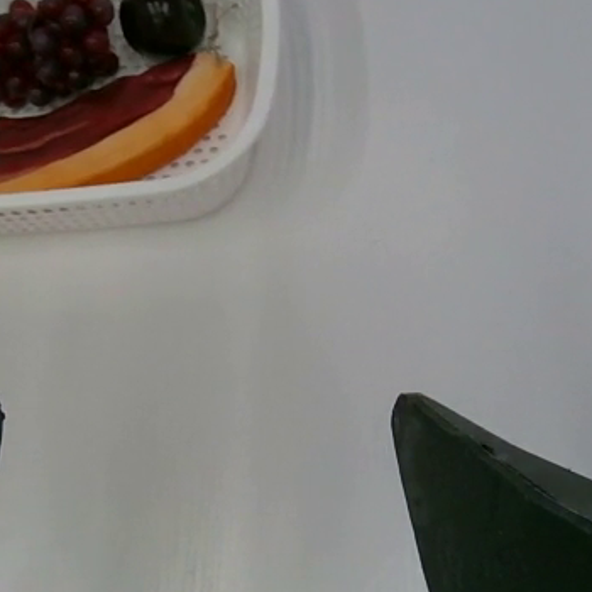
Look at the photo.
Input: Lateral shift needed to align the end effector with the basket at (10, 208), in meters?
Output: left by 0.121 metres
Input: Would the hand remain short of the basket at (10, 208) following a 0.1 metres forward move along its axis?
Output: yes
